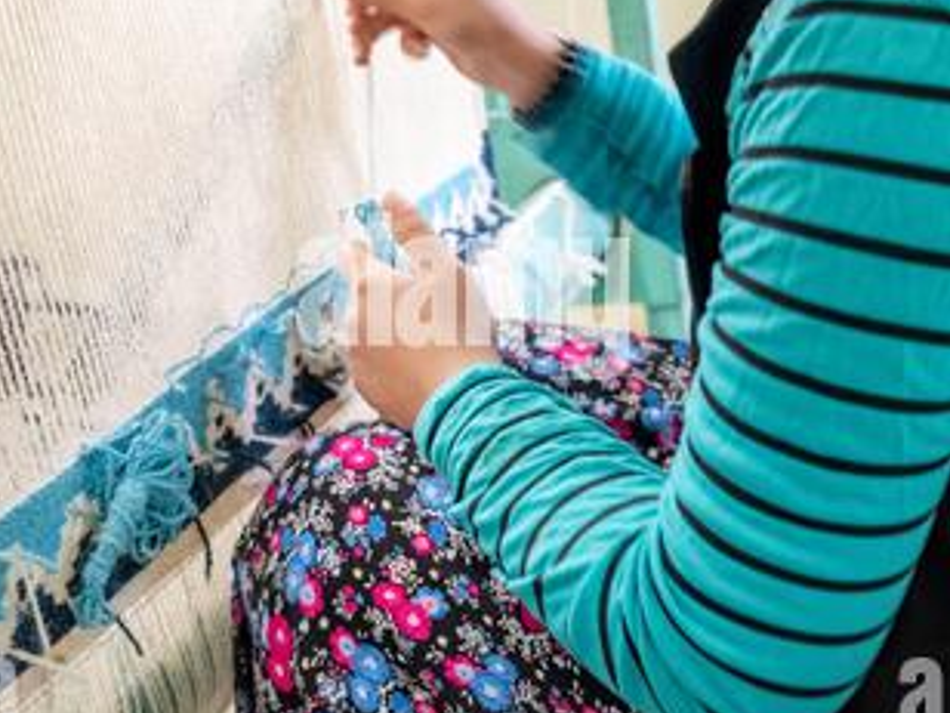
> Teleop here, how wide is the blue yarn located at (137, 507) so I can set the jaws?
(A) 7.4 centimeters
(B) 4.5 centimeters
A
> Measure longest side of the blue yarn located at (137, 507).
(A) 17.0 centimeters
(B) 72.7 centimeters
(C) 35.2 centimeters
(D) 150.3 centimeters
A
